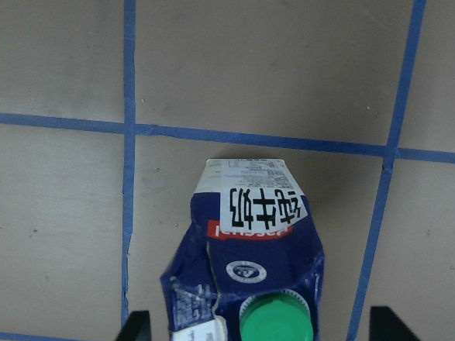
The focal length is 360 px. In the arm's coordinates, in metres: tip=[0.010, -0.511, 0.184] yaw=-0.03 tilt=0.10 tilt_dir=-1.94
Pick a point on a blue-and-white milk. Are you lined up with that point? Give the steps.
Blue-and-white milk: pixel (253, 225)
Going straight down, the gripper lands at: (257, 315)
Offset right in the image ≈ -0.001 m
Offset up in the image ≈ 0.028 m
Image right, in the arm's axes = (cos(yaw), sin(yaw)) = (cos(-0.03), sin(-0.03)) = (1.000, -0.030)
Image up, in the arm's axes = (-sin(yaw), cos(yaw)) = (0.030, 1.000)
Move = offset right · image right + offset up · image up = -0.001 · (1.000, -0.030) + 0.028 · (0.030, 1.000) = (0.000, 0.028) m
New position = tip + move = (0.010, -0.511) + (0.000, 0.028) = (0.010, -0.483) m
Distance to move = √(0.000² + 0.028²) = 0.028 m
Lined up (within 0.02 m)? 0.028 ≥ 0.02, so no
